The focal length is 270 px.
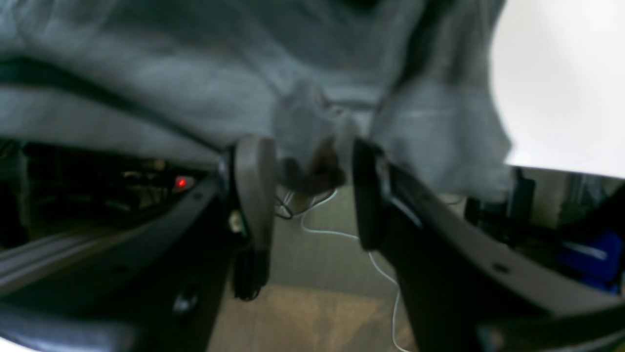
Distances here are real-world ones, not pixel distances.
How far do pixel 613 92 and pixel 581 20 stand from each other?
4.1 centimetres

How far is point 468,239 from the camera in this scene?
0.062 m

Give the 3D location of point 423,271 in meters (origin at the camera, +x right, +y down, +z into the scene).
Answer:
(0.029, 0.025, 0.071)

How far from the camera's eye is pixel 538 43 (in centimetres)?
13.6

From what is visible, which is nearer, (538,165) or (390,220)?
(390,220)

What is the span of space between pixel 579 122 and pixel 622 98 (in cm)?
2.5

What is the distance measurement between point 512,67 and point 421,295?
0.132 m

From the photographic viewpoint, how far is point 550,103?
5.40 inches

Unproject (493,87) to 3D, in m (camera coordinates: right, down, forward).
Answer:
(0.093, -0.046, 0.138)

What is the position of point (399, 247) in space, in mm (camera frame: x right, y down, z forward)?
(27, 22, 82)

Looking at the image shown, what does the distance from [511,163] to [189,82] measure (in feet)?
0.538

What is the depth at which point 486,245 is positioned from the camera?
0.199 feet

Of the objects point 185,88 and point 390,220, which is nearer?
point 390,220

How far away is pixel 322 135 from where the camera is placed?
0.119 m

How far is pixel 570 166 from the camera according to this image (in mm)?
138

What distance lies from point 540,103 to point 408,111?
7.6cm

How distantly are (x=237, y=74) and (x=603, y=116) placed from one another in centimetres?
18.6

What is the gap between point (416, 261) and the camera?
7.4cm

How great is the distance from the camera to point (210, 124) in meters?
0.120

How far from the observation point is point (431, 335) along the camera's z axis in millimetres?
70

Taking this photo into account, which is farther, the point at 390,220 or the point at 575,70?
the point at 575,70
